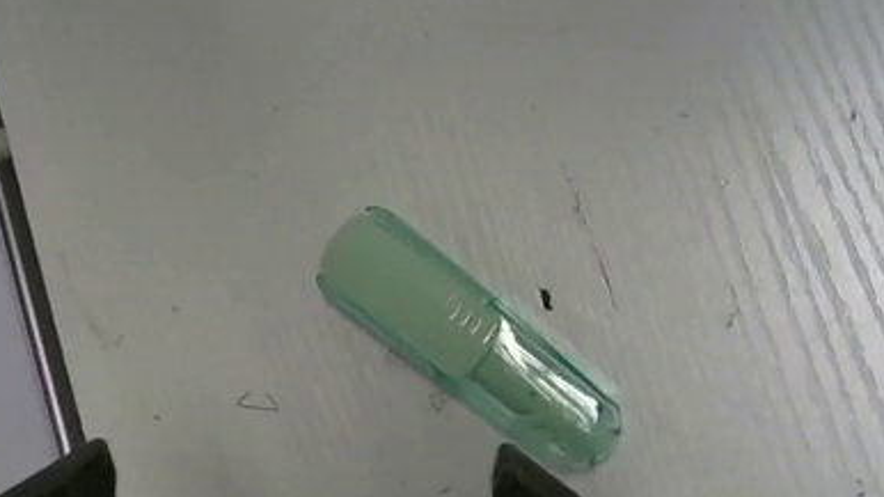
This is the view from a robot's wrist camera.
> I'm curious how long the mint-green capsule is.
0.085 metres.
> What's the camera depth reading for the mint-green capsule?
0.224 metres.
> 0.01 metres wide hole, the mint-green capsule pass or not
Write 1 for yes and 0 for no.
0
